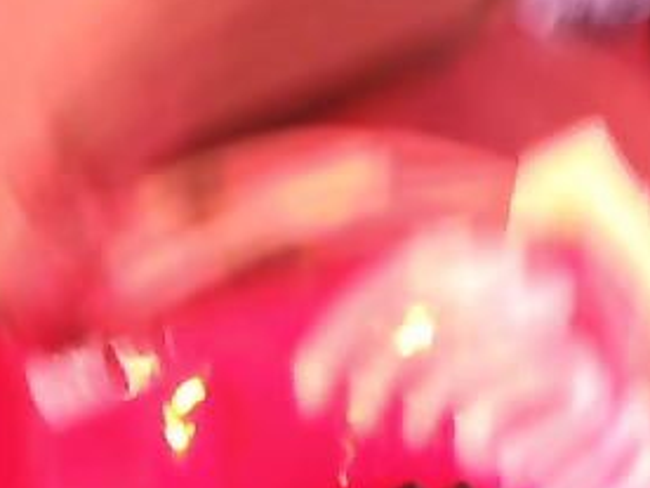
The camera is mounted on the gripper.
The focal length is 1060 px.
I'm checking: the red bag at 568,432 further than 30 cm from the camera? Answer yes or no. -> no
Now find how far the red bag at 568,432 is from the point at 335,27. -> 22.3 cm
Give me the range from the camera to the point at 187,470. -> 12.8 cm
What's the camera depth reading for the point at 43,470? -> 12.6 cm
